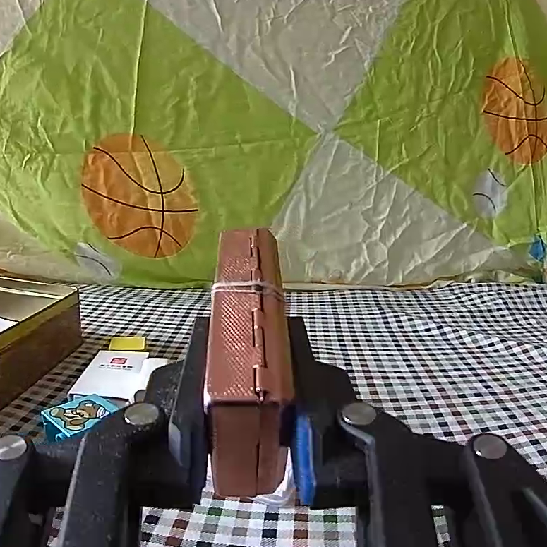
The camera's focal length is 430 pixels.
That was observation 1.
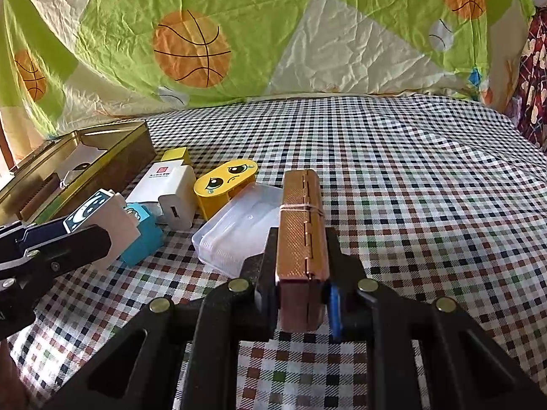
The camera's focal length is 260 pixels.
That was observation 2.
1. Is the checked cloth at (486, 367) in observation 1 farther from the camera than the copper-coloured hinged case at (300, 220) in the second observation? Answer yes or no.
Yes
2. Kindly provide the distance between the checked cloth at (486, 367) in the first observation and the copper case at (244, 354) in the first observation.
320 millimeters
